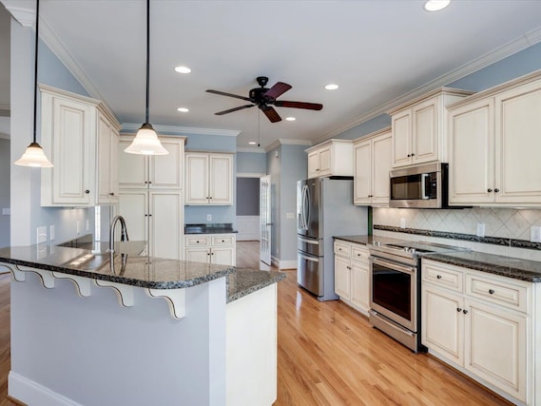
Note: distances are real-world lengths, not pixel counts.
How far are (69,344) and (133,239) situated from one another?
2.92 meters

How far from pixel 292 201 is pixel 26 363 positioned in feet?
16.5

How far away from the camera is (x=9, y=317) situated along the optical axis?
3.97 meters

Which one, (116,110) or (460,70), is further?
(116,110)

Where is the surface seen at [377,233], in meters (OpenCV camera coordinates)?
(1.53, 0.43, 4.49)

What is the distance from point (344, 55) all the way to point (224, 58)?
1.11m

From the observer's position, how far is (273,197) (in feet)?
23.1

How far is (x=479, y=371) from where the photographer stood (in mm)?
2265

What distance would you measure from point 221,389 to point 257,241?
10187mm

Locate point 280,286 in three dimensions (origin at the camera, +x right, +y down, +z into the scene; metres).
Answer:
(0.18, 1.36, 5.23)

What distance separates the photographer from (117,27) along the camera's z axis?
8.26 ft

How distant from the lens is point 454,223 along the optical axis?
3.16 m

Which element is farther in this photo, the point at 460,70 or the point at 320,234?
the point at 320,234

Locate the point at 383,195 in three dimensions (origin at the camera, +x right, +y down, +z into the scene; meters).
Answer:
(1.39, -0.09, 3.89)

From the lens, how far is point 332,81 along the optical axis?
3531mm

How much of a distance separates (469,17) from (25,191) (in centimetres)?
335

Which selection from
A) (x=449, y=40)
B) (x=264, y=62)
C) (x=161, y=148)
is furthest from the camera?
(x=264, y=62)

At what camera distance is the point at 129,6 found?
2.25 meters

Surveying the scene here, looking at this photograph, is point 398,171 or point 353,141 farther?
point 353,141

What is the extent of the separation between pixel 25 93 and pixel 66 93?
0.26m

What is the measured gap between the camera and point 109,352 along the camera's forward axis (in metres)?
1.79

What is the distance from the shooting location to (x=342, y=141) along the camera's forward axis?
4604 millimetres

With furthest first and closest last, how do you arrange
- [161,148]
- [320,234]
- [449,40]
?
1. [320,234]
2. [449,40]
3. [161,148]
